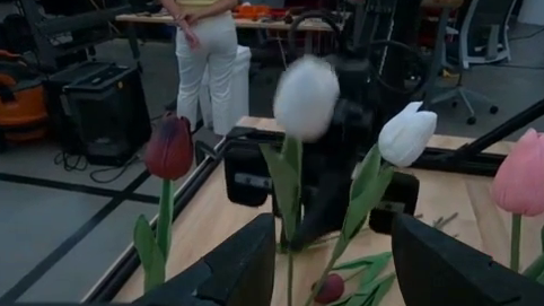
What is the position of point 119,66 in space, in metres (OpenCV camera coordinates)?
(-1.023, -0.583, 2.584)

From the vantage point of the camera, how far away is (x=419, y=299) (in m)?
0.082

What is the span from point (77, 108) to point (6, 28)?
161.5 centimetres

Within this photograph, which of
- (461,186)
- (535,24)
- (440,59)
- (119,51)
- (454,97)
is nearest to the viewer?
(461,186)

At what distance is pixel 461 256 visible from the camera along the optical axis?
0.071 m

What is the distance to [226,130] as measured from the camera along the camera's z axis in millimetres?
2638

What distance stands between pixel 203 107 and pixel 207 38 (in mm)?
610

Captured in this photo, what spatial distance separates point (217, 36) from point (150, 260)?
2.080 metres

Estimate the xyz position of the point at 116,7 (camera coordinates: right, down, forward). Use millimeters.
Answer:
(-1471, -1387, 3682)

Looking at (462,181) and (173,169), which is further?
(462,181)

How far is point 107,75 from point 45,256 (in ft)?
3.859

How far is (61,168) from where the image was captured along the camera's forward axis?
7.951 ft

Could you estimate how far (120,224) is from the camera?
192.1 centimetres

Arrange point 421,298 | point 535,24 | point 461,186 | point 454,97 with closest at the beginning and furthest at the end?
point 421,298
point 461,186
point 454,97
point 535,24

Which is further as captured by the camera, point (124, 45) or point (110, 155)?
point (124, 45)

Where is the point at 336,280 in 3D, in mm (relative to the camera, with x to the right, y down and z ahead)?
(89, 174, 485)

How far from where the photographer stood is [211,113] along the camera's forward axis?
2.686 metres

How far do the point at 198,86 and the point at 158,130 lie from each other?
7.388 feet

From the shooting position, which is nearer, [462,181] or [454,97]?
[462,181]

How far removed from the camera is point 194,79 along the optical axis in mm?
2373

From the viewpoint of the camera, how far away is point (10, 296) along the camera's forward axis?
61.37 inches

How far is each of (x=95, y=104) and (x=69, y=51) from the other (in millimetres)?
1441

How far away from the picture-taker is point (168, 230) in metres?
0.286
